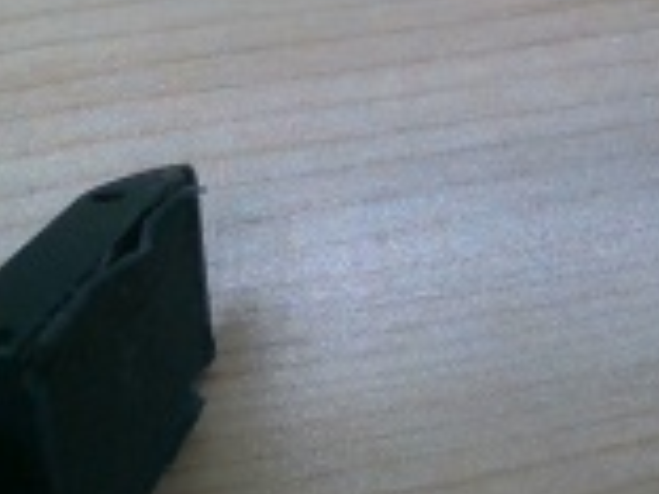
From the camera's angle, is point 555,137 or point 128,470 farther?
point 555,137

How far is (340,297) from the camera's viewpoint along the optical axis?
0.357ft

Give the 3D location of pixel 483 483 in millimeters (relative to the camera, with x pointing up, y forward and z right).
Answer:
(-25, 98, 17)

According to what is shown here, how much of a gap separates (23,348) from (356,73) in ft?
0.223

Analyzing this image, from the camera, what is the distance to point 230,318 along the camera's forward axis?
0.109 meters

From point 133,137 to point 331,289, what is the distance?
0.112ft

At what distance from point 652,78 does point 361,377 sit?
0.055 meters

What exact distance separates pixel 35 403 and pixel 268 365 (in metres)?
0.043

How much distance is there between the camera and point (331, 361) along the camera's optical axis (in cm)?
10.6

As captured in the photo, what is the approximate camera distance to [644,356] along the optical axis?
10.1 cm

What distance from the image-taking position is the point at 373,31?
0.407 feet

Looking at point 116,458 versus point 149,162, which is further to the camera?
point 149,162

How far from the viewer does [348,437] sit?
102mm

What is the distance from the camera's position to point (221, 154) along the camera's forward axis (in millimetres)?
119

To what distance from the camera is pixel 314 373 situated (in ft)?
0.346

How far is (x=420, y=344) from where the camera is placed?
0.105 meters

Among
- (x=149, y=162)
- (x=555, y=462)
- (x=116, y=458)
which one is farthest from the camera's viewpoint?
(x=149, y=162)

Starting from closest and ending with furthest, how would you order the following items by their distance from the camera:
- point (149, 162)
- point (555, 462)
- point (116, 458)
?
point (116, 458) < point (555, 462) < point (149, 162)

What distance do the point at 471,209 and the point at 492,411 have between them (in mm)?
25

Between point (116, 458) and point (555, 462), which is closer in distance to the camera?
point (116, 458)

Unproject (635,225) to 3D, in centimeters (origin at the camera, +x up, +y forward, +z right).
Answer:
(0.2, 10.8, 3.7)

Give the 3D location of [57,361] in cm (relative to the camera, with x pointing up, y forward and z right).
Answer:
(-0.8, 6.8, -1.9)

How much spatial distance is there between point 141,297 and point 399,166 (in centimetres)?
4.5
